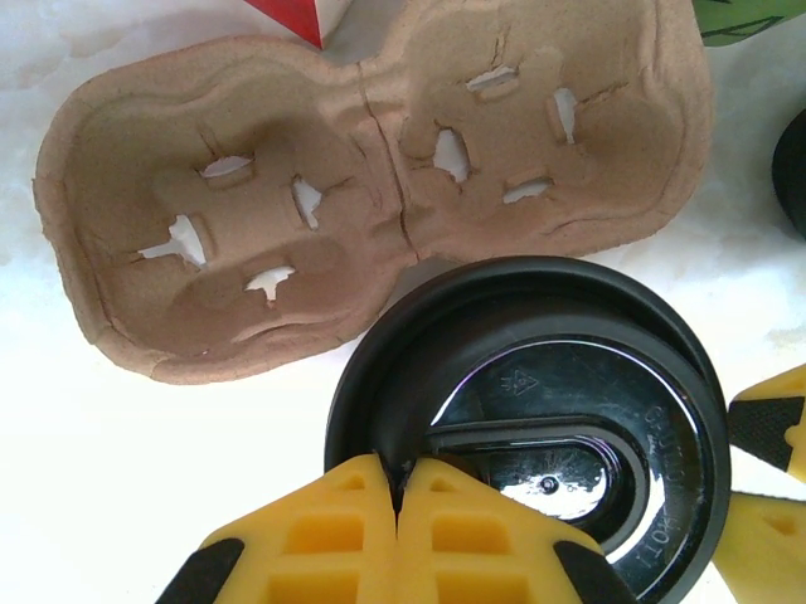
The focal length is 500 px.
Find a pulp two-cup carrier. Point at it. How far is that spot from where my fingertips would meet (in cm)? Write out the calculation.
Where the fingertips would meet: at (398, 486), depth ≈ 9.4 cm
Pulp two-cup carrier: at (253, 240), depth ≈ 19.9 cm
Ahead = object depth - fingertip depth = 19.9 - 9.4 = 10.5 cm
Right of the fingertips ≈ -5.7 cm
Down from the fingertips ≈ -6.0 cm
Straight-line distance = √(ahead² + right² + down²) = √(10.5² + (-5.7)² + (-6.0)²) = 13.4 cm
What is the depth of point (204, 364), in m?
0.158
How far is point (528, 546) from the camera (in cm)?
6.3
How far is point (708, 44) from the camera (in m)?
0.202
